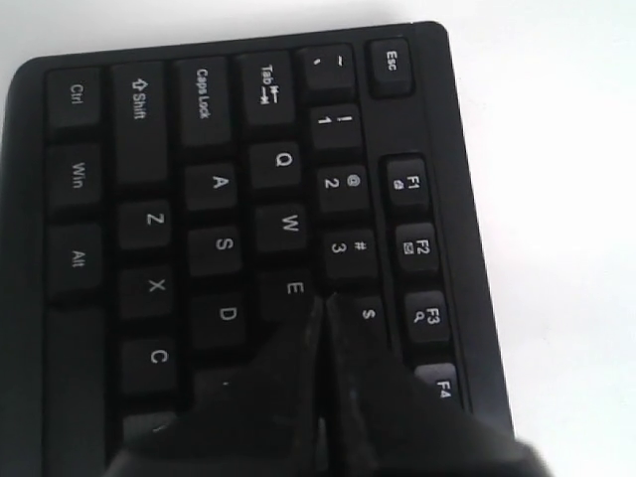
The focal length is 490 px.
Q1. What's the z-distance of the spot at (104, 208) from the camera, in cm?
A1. 13.9

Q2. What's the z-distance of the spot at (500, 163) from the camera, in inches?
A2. 6.3

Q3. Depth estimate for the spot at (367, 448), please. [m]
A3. 0.054

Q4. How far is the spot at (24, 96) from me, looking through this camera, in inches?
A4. 5.9

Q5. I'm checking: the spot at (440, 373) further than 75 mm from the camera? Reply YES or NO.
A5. YES.

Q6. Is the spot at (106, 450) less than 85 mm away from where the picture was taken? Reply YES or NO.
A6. NO.

